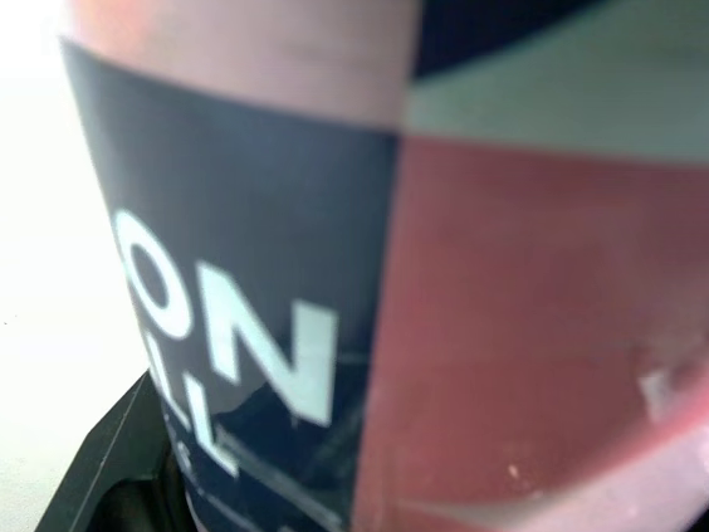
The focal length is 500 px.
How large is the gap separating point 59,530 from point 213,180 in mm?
46

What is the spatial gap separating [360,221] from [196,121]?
0.017 metres

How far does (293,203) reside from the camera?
0.043m

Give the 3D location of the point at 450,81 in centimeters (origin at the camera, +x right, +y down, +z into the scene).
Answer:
(0.8, -1.5, 4.0)

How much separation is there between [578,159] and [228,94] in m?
0.030

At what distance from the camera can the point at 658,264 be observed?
0.045 meters

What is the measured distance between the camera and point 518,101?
0.041 metres

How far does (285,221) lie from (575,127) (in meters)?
0.026

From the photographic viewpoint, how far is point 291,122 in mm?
41

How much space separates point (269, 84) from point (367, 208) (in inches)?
0.51

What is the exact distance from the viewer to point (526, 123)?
41 mm

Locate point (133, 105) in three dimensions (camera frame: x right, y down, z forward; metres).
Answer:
(-0.021, -0.015, 0.046)

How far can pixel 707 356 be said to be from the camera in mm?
49

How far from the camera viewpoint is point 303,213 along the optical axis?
44 millimetres

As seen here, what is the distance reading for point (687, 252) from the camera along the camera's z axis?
4.5 cm

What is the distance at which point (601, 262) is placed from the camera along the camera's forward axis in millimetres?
43

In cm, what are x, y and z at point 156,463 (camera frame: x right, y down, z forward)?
(-2.5, 2.5, 6.1)

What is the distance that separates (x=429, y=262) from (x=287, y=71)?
2.0 centimetres
